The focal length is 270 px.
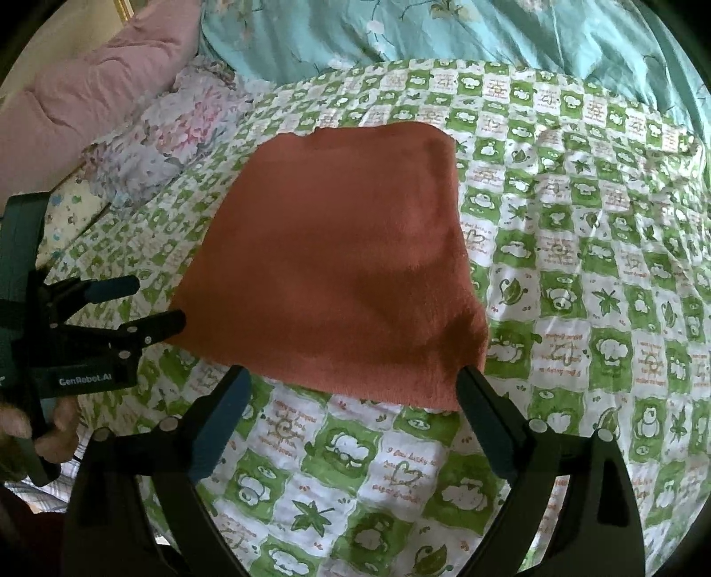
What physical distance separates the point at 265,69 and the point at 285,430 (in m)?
0.683

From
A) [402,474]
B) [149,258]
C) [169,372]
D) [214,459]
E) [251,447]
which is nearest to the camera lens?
[214,459]

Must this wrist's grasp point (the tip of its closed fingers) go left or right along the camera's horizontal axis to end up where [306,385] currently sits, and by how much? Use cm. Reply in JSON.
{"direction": "left", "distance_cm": 2.8}

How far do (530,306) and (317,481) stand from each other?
186mm

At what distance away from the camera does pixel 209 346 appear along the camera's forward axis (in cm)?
17.5

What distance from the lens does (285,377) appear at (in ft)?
0.515

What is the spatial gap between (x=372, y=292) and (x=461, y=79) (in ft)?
1.249

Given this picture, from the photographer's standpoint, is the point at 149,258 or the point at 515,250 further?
the point at 149,258

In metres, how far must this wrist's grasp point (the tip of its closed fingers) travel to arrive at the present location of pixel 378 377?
0.021

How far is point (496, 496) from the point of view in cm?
10.1

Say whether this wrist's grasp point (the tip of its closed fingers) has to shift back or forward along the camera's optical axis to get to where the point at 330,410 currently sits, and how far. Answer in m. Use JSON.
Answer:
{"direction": "forward", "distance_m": 0.034}

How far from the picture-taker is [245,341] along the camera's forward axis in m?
0.169

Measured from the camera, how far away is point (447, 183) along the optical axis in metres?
0.191

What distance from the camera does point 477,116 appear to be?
277mm

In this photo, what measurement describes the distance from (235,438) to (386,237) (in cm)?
17.6

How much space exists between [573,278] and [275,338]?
0.734 feet

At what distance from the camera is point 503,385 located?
14.3 cm

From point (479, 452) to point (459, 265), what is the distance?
11.5cm

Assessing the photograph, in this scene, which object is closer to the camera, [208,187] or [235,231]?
[235,231]

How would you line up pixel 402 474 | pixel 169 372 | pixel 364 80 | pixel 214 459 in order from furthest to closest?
pixel 364 80 → pixel 169 372 → pixel 402 474 → pixel 214 459

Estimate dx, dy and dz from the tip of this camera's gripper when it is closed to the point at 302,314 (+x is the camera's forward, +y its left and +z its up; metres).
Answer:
(0.038, 0.032, 0.023)

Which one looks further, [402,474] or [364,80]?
[364,80]

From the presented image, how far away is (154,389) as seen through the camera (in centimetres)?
19.1

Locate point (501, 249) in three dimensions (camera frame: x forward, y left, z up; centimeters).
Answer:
(20.8, -12.8, 3.7)

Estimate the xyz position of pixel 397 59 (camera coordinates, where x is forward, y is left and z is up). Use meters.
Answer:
(0.346, -0.080, 0.411)

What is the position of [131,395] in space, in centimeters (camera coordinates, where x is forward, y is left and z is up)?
(19.1, 22.2, -10.3)

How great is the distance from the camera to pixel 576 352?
0.426ft
